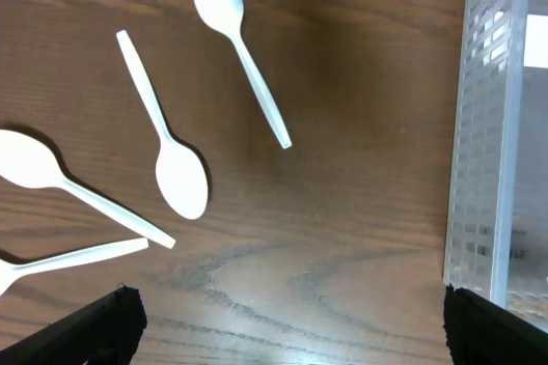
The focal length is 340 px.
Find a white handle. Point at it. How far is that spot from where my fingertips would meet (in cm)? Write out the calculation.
Where the fingertips would meet: at (288, 306), depth ~ 9.5 cm
White handle: at (111, 250), depth ~ 27.5 cm
Forward = object depth - fingertip depth = 27.5 - 9.5 = 18.0 cm
Right of the fingertips ~ -14.7 cm
Down from the fingertips ~ 1.8 cm
Distance = sqrt(forward**2 + right**2 + down**2) = sqrt(18.0**2 + (-14.7)**2 + 1.8**2) = 23.3 cm
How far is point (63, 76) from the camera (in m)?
0.278
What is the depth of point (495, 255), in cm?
20.0
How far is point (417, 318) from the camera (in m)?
0.282
